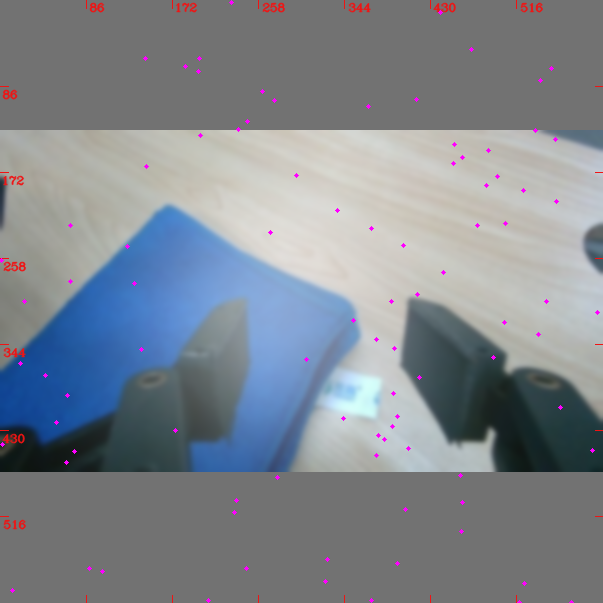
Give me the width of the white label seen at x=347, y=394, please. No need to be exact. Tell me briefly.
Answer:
Somewhere near 20 mm.
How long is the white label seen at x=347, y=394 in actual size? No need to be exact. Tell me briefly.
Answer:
Approximately 29 mm.
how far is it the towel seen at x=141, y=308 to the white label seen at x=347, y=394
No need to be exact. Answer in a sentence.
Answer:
They're about 124 mm apart.
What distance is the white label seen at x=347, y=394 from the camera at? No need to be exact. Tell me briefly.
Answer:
Estimated at 155 mm.
